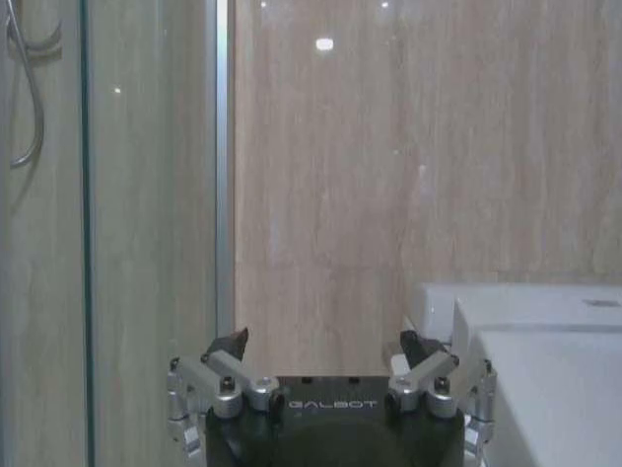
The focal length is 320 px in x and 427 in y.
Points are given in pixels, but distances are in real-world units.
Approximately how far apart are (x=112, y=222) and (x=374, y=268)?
521 mm

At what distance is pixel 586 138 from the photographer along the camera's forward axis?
0.621 meters

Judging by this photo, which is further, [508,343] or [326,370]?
[326,370]

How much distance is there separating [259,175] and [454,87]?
0.407 meters

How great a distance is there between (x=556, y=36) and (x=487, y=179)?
25.1cm

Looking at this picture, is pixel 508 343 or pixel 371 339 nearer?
pixel 508 343

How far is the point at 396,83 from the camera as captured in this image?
62.4 centimetres

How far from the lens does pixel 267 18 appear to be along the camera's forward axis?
601mm

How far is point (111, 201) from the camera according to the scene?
24.94 inches

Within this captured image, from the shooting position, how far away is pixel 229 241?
552 millimetres

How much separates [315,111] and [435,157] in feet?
0.799

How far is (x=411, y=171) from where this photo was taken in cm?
61.9

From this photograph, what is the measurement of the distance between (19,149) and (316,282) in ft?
1.969

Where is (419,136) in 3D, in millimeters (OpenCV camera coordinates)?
(211, -142, 623)

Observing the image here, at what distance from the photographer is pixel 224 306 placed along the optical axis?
21.86 inches

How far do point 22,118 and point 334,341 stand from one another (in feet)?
2.221

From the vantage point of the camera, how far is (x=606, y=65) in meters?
0.618

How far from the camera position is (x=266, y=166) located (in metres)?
0.594

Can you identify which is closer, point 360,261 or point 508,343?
point 508,343

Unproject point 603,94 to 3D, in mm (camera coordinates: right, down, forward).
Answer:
(576, -206, 620)

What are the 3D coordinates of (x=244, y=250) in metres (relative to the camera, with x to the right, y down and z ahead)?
(-0.124, 0.024, 0.588)
